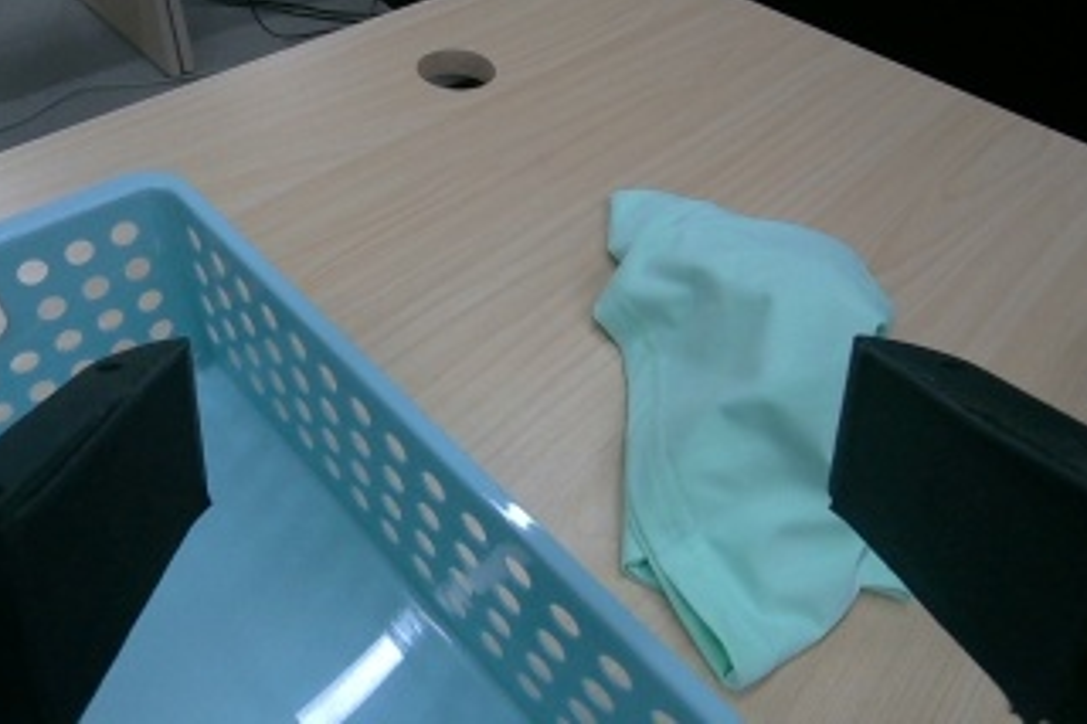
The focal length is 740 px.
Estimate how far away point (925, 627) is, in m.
0.242
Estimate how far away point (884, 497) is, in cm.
8.8
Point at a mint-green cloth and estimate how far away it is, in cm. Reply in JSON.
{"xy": [738, 368], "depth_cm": 24.9}
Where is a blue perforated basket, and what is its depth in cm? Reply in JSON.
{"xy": [300, 368], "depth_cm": 22.5}
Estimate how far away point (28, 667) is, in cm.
6.2
